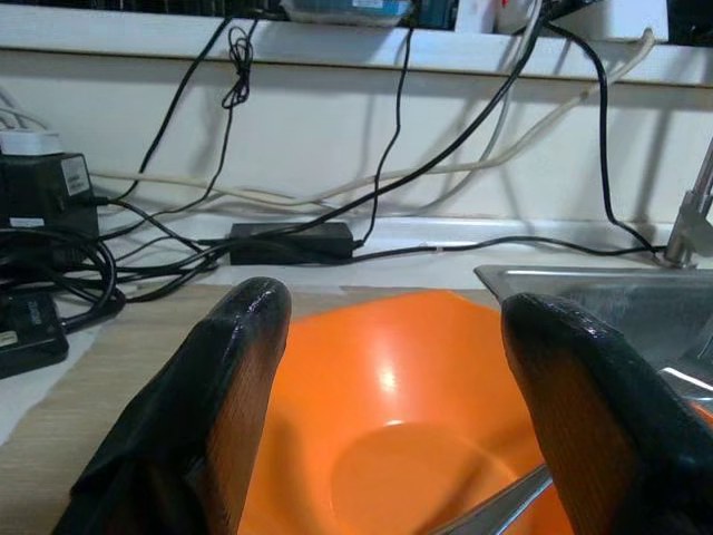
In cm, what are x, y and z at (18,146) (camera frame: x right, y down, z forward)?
(-31.7, -11.3, 41.8)

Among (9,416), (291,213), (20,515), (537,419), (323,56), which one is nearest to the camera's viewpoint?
(537,419)

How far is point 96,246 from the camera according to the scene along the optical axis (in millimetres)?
374

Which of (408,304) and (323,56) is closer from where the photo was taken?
(408,304)

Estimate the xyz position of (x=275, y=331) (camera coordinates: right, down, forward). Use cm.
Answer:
(-1.8, 1.3, 9.5)

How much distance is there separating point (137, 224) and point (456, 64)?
38.8 centimetres

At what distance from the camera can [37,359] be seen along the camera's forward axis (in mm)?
303

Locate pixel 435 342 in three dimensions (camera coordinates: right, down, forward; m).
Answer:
(0.046, 0.045, 0.272)

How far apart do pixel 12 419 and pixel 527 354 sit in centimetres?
29.6

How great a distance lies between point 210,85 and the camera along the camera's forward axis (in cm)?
48.3

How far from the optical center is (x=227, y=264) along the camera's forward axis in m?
0.485

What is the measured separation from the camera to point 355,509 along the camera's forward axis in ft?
0.656

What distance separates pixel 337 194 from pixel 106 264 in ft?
0.830

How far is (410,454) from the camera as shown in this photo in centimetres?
23.0

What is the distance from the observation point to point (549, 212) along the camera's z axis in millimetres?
580

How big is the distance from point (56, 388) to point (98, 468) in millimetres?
285

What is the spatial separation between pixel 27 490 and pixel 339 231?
1.185 feet

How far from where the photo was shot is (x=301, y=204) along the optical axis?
1.698 feet

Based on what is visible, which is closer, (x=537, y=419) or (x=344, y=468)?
(x=537, y=419)

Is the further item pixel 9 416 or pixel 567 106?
pixel 567 106

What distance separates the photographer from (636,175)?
570mm

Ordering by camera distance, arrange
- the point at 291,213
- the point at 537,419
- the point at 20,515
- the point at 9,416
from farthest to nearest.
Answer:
1. the point at 291,213
2. the point at 9,416
3. the point at 20,515
4. the point at 537,419

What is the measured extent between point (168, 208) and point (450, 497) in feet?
1.460
